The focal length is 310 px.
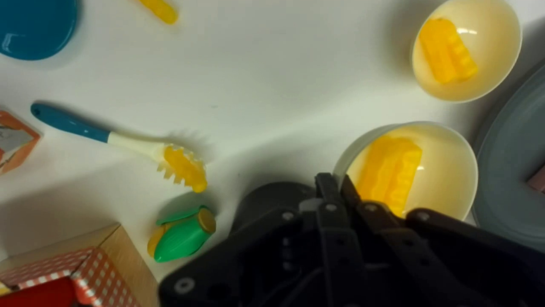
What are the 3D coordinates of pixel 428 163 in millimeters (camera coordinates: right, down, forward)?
(92, 6, 187)

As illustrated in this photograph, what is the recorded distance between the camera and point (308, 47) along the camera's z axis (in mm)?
271

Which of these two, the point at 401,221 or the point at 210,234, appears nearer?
the point at 401,221

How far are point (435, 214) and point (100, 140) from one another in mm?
281

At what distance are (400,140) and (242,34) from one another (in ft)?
0.527

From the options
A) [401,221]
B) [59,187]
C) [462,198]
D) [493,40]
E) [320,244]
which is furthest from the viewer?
[59,187]

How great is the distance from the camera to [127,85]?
281 millimetres

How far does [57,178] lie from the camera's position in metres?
0.316

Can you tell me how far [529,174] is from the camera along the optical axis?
313 mm

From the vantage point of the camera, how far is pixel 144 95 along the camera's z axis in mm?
285

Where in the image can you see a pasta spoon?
[70, 121]

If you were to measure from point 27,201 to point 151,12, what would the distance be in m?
0.237

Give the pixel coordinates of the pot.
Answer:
(272,196)

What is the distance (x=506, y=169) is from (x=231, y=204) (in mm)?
277

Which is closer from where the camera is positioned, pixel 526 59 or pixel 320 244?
pixel 320 244

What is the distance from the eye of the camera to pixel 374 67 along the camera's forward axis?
10.98 inches

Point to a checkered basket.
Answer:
(107, 277)

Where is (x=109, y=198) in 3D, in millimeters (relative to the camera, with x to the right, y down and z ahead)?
(-171, 46, 326)

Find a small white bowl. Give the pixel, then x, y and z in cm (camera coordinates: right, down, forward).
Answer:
[447,188], at (10.0, 2.0, 18.1)

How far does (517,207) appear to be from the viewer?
32.2 centimetres

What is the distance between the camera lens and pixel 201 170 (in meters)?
0.289
